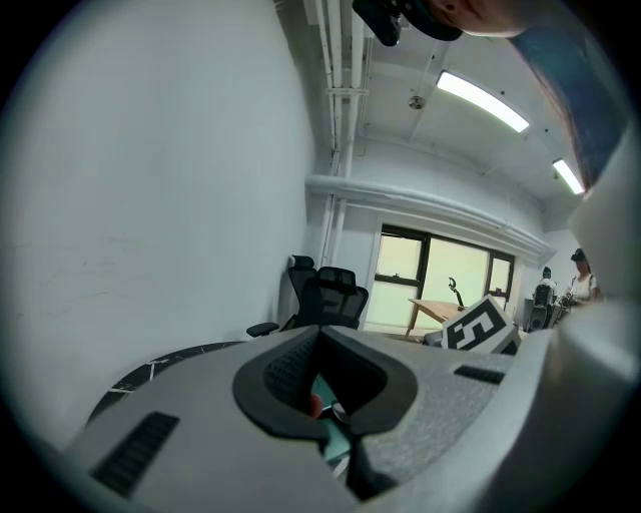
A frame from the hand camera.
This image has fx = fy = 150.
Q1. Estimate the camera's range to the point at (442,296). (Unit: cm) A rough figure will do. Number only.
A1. 227

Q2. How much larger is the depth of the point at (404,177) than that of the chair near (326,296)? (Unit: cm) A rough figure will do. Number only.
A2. 81

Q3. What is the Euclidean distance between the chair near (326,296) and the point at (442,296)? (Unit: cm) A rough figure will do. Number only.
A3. 251

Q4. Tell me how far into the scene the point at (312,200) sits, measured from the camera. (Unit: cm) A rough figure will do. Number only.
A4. 235

